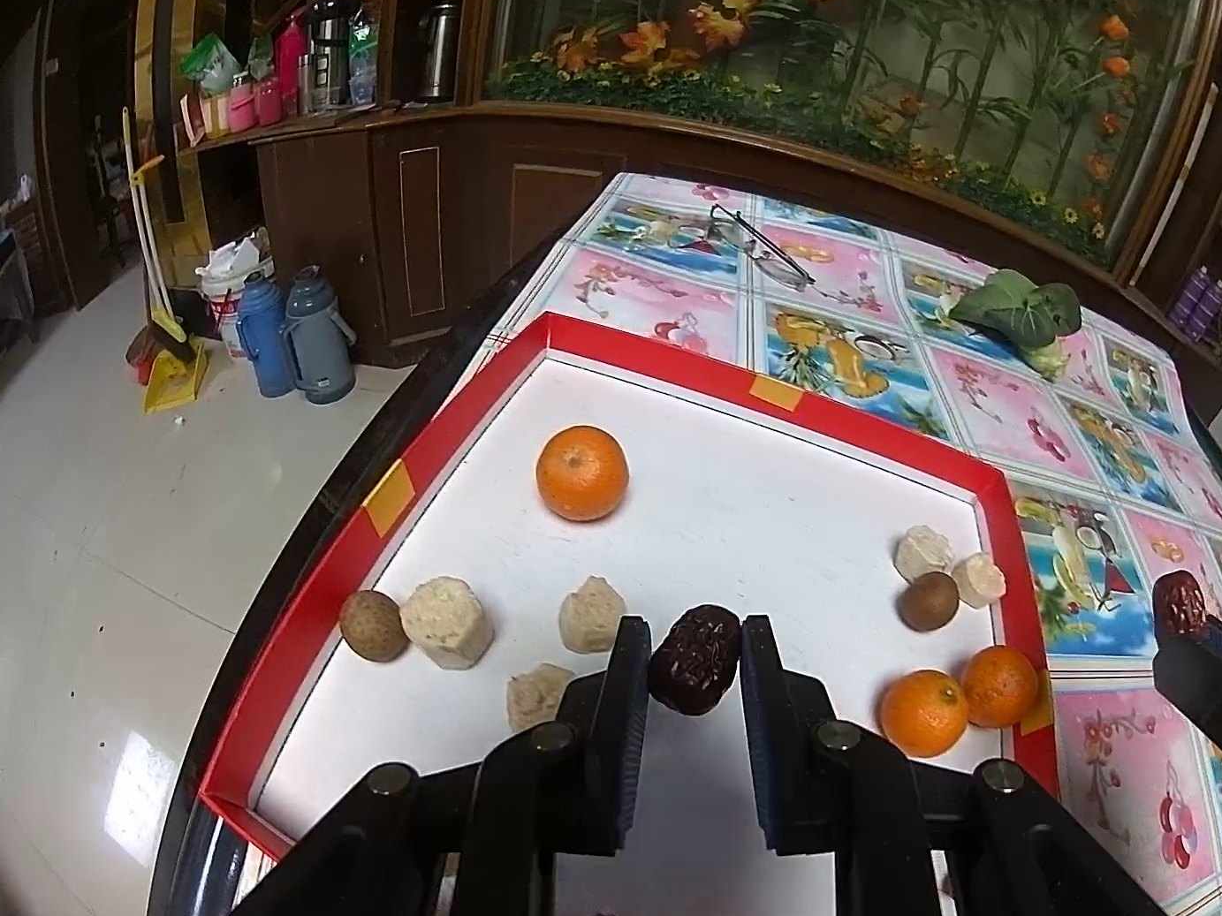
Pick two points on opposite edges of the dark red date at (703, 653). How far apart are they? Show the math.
Actual size ≈ 2.7 cm
Endpoints: (667, 707), (732, 611)
Apparent size = √((732 - 667)² + (707 - 611)²) = 116 px
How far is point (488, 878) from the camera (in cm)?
4.8
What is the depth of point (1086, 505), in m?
0.299
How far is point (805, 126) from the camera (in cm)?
101.7
